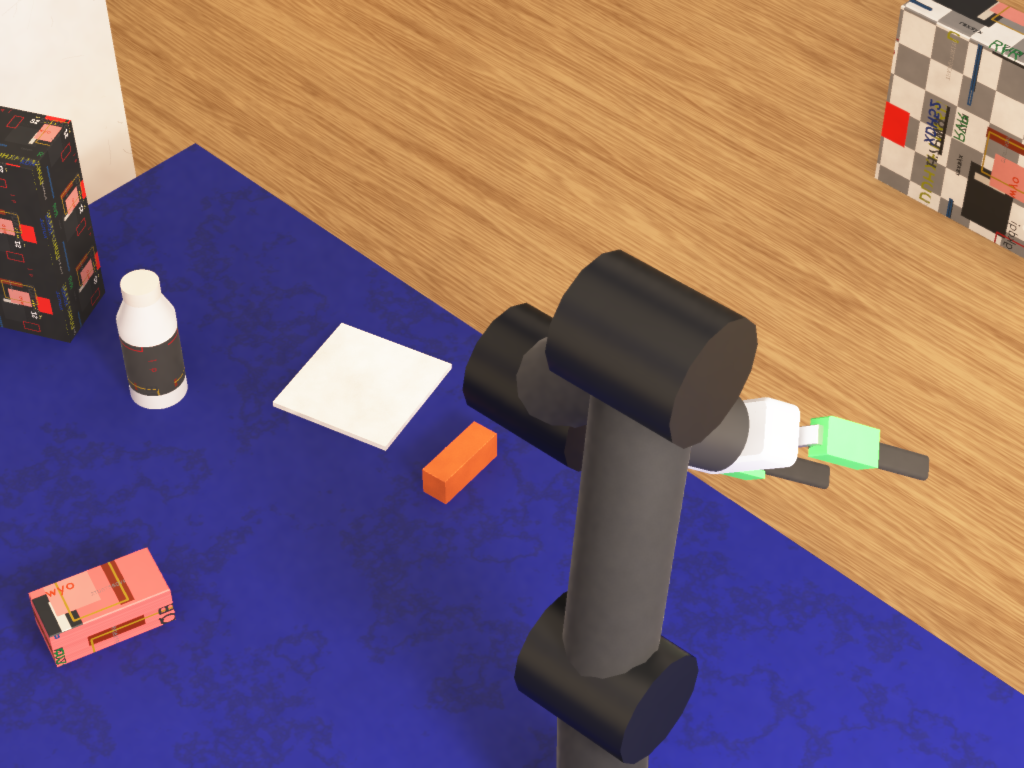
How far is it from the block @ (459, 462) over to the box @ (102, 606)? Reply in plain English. About 0.29 metres.
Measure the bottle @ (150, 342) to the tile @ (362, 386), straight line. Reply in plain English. Best guess: 0.18 metres.
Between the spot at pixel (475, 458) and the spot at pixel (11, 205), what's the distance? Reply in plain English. About 0.42 metres apart.
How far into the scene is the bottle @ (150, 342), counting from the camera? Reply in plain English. 1.59 metres or so.
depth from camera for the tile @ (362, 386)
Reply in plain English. The tile @ (362, 386) sits about 1.65 metres away.
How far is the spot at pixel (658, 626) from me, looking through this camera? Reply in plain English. 1.16 metres or so.
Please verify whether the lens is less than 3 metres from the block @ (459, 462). yes
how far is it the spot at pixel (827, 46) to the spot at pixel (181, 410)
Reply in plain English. Around 1.85 metres, point to point.
